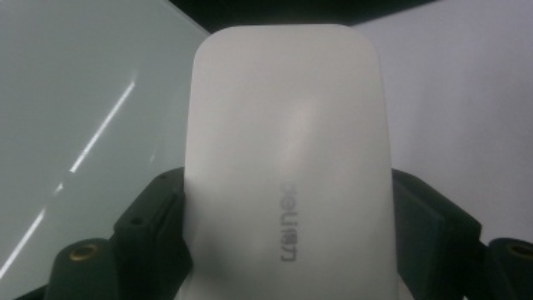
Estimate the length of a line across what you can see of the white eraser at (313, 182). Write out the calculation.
True size ≈ 5.4 cm
Opposite edges: (185, 182), (390, 182)
Apparent size = 390 − 185 = 205 px
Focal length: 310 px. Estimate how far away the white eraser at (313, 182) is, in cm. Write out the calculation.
Distance = focal length × true size / apparent size = 310 × 5.4 / 205 = 8.2 cm
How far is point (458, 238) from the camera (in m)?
0.06
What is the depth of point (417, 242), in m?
0.07
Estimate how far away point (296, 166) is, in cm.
7.9
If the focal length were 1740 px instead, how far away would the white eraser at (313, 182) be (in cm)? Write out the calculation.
Distance = focal length × true size / apparent size = 1740 × 5.4 / 205 = 45.8 cm
